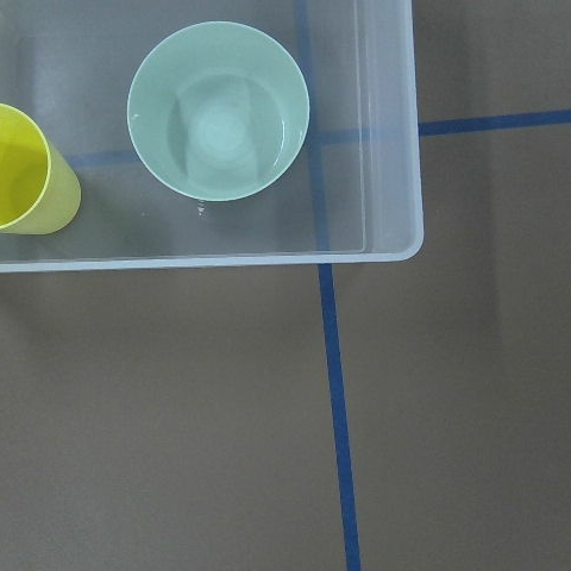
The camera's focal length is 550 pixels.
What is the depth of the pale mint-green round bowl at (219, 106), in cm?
36.8
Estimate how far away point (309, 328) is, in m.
0.401
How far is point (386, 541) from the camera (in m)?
0.393
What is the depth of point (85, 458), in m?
0.398
